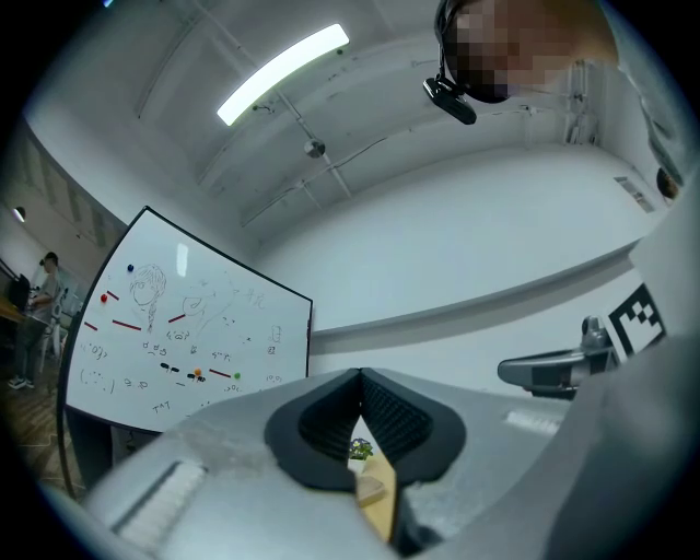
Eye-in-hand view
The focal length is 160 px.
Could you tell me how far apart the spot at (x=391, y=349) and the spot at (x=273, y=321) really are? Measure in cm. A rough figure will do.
It's about 75 cm.

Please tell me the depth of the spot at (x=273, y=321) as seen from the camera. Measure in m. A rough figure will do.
Roughly 0.90 m from the viewpoint.

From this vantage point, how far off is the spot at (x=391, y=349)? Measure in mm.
Somewhere near 1006 mm.

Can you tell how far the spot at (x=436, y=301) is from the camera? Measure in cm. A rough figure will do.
The camera is 86 cm from the spot at (x=436, y=301).

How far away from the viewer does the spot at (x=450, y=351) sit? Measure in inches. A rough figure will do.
I'd estimate 33 in.

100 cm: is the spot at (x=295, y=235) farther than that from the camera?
yes

